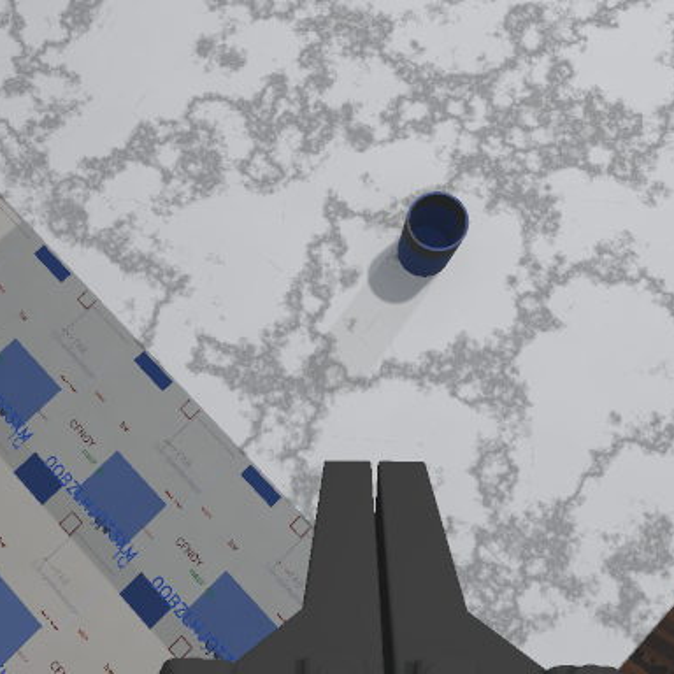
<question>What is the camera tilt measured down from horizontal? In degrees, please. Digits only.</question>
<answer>80</answer>
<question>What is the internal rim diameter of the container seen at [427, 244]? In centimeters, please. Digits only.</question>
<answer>3</answer>
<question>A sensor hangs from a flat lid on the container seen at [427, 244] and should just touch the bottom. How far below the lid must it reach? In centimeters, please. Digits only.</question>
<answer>5</answer>
